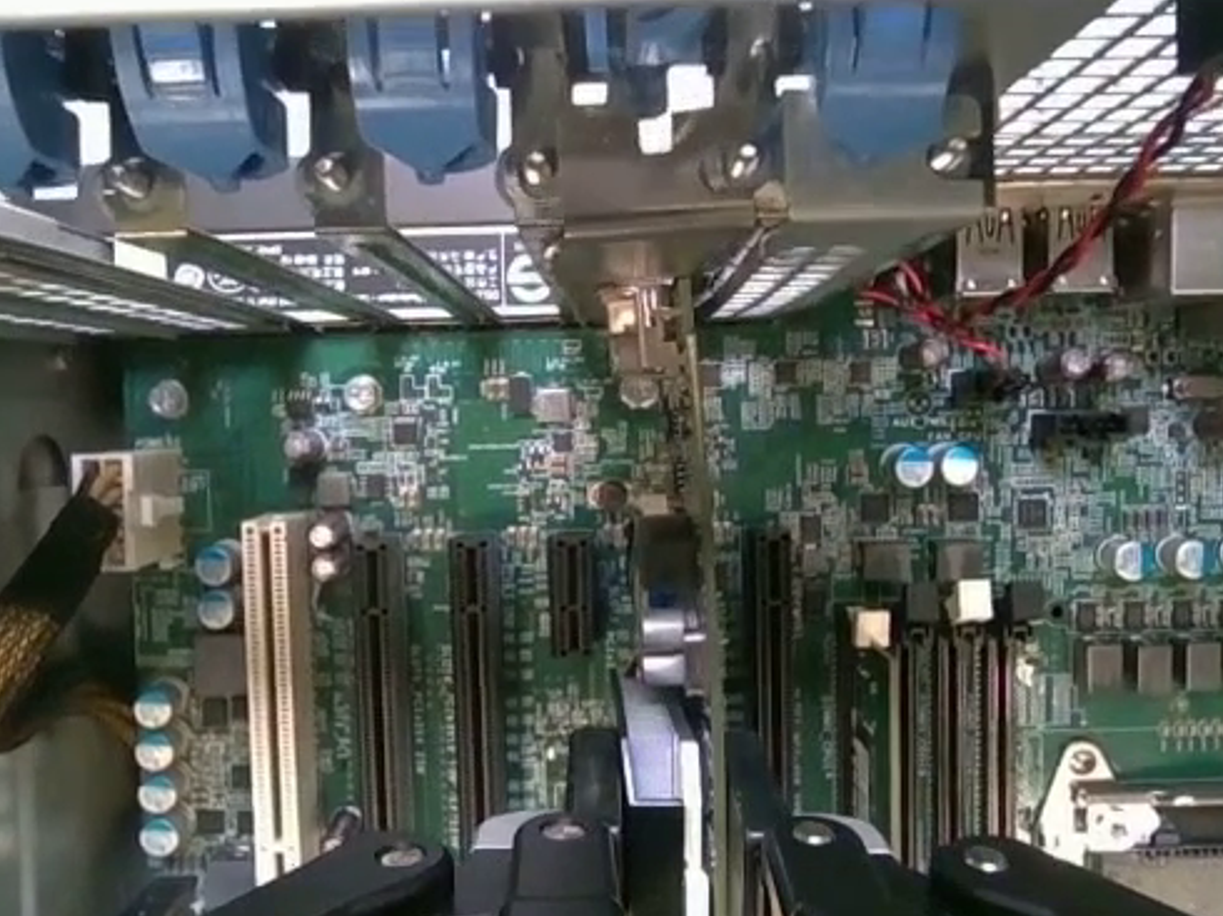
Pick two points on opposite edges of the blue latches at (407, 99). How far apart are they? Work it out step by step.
Real size: about 1.2 cm
Edge pixels: (356, 104), (490, 92)
Size in pixels = sqrt((490 - 356)^2 + (104 - 92)^2) = 135 px
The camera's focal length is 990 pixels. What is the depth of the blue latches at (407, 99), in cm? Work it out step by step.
Distance from the camera = focal length * real size / size in pixels = 990 * 1.2 / 135 = 8.8 cm
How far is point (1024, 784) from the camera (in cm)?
21.0
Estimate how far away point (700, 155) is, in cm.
9.7
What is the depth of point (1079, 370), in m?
0.197
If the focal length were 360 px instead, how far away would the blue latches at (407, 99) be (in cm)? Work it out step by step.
Distance from the camera = focal length * real size / size in pixels = 360 * 1.2 / 135 = 3.2 cm
